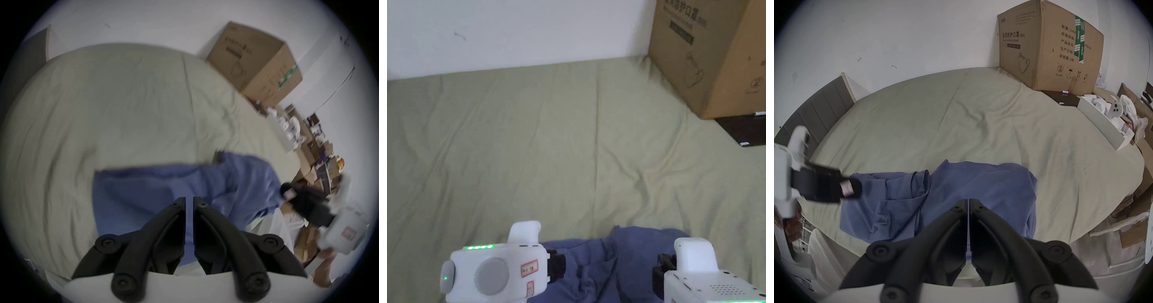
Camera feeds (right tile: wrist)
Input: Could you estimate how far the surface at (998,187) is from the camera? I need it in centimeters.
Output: Approximately 17.3 centimeters.
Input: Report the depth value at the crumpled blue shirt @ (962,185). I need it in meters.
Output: About 0.190 meters.
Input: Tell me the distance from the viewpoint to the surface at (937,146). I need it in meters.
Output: I'd estimate 0.307 meters.
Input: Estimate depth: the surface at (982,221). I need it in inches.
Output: The surface at (982,221) sits about 2.8 inches away.
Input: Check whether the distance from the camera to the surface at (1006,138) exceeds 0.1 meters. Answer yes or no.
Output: yes
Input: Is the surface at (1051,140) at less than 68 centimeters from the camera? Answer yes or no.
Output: yes
